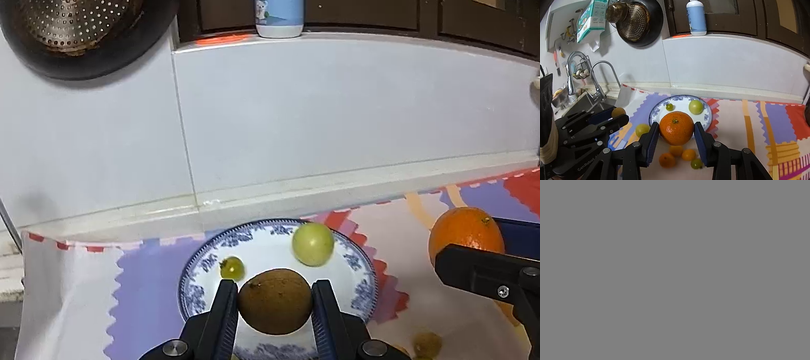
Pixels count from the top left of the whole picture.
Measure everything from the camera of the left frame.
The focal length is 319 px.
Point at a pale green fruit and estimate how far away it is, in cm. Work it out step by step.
Pixel: (311, 244)
Edge pixels: (290, 241), (334, 248)
Size in the image = √((334 - 290)² + (248 - 241)²) = 45 px
Physical size ≈ 5.0 cm
Depth = focal length × physical size / size in the image = 319 × 5.0 / 45 = 35.4 cm
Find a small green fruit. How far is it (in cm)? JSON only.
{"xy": [232, 266], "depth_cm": 34.5}
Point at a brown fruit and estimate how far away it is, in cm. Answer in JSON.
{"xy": [275, 305], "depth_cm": 10.8}
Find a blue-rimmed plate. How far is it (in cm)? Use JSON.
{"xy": [357, 266], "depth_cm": 35.3}
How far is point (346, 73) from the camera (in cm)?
36.5
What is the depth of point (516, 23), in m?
0.424
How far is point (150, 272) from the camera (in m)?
0.370
